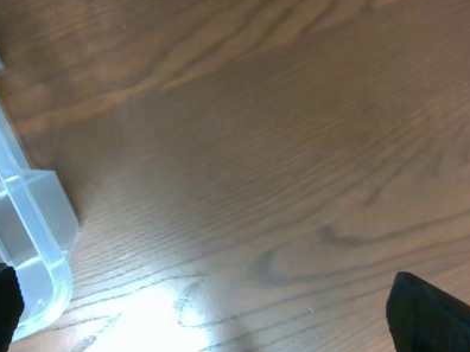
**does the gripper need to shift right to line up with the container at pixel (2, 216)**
No.

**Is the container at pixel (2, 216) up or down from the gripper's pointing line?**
down

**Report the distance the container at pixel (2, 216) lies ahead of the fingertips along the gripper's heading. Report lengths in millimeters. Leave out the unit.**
218

